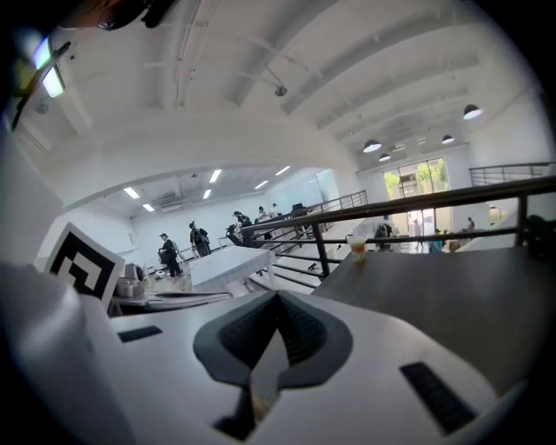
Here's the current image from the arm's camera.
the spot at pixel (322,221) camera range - 1.0 m
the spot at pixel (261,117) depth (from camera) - 2.6 m
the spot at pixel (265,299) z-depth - 0.1 m
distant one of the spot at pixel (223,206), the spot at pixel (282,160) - the spot at pixel (223,206)
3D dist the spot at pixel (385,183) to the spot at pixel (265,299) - 7.3 m
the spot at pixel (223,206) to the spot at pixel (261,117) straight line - 4.1 m
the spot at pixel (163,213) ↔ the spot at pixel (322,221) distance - 6.3 m
